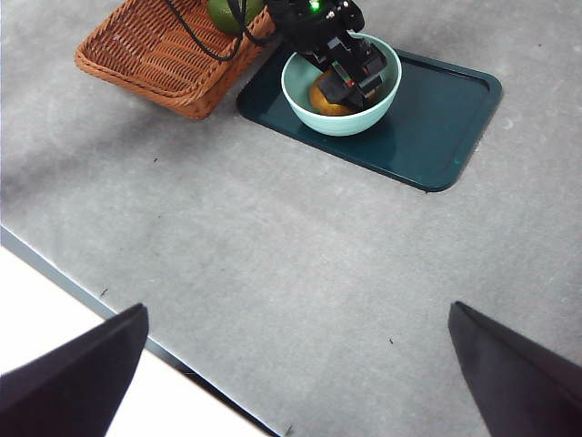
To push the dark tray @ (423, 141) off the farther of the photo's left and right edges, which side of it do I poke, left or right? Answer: Right.
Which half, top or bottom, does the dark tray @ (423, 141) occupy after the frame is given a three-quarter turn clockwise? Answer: Top.
